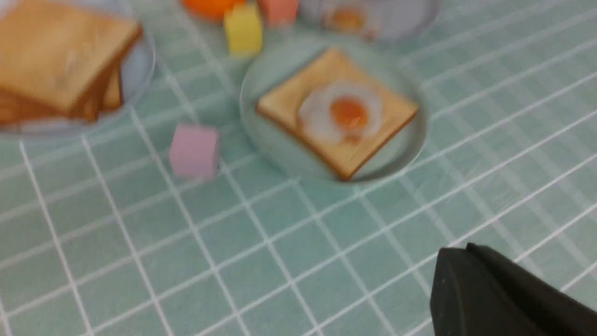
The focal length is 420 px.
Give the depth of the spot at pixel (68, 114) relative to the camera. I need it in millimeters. approximately 353 millimeters
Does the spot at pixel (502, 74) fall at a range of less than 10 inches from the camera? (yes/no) no
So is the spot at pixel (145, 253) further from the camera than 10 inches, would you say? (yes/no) yes
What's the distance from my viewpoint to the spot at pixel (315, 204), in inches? approximately 14.9 inches
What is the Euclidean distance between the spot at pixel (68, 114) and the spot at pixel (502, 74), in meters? approximately 0.458 meters
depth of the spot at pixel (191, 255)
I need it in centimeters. approximately 34.1 centimeters
